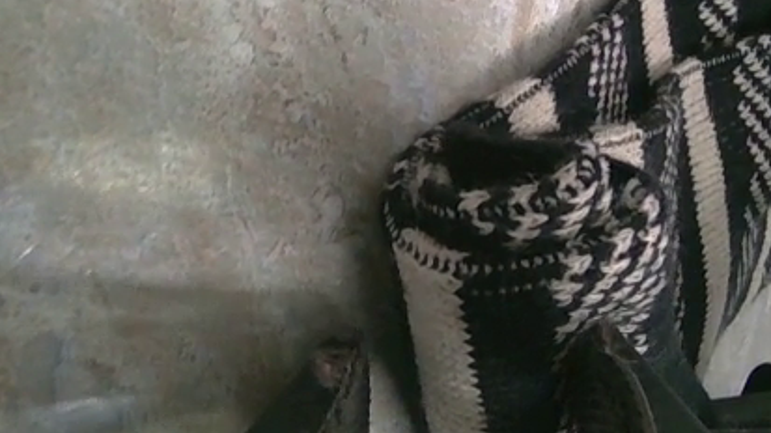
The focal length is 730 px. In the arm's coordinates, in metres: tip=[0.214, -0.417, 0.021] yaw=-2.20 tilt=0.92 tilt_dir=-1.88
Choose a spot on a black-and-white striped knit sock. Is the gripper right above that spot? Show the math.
Black-and-white striped knit sock: at (519, 241)
Spot straight below the gripper: (395, 329)
Offset right in the image ≈ -0.001 m
Offset up in the image ≈ 0.019 m
Image right, in the arm's axes = (cos(yaw), sin(yaw)) = (cos(-2.20), sin(-2.20)) = (-0.589, -0.808)
Image up, in the arm's axes = (-sin(yaw), cos(yaw)) = (0.808, -0.589)
Move = offset right × image right + offset up × image up = -0.001 × (-0.589, -0.808) + 0.019 × (0.808, -0.589) = (0.016, -0.010) m
New position = tip + move = (0.214, -0.417) + (0.016, -0.010) = (0.230, -0.427) m
Length of the move = √(0.016² + (-0.010)²) = 0.019 m
Lined up (within 0.02 m)? 0.019 < 0.02, so yes
